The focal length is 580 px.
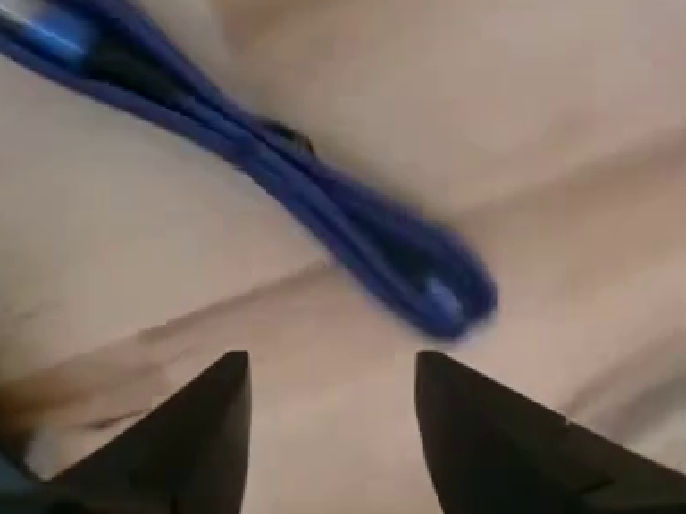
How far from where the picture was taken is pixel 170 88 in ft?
0.412

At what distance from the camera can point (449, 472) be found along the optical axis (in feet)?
0.296

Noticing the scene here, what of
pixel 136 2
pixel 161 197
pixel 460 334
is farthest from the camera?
pixel 460 334

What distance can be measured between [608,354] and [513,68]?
11.0 cm

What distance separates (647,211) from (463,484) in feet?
0.418

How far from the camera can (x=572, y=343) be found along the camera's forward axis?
0.202 m

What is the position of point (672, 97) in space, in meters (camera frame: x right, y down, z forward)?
(0.086, -0.042, 0.162)

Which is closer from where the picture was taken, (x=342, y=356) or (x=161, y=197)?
(x=161, y=197)

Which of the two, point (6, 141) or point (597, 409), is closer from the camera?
point (6, 141)

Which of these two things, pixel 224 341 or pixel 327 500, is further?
pixel 327 500

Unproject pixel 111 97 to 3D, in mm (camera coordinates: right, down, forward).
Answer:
(-51, -35, 125)

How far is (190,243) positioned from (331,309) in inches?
1.89

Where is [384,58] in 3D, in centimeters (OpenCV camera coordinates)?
(1.0, -4.8, 14.4)

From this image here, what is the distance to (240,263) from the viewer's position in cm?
16.5

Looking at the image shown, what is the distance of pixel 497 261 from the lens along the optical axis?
0.180m

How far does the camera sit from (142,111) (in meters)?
0.129

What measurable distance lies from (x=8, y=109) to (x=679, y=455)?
0.269 metres

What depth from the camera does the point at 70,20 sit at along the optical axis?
0.377 feet

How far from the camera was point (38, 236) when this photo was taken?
0.149 meters

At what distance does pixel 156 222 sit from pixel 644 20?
0.437 feet

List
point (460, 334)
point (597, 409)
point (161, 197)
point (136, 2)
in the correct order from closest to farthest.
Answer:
point (136, 2), point (161, 197), point (460, 334), point (597, 409)

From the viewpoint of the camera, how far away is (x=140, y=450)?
0.065 m

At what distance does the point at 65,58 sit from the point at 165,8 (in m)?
0.027
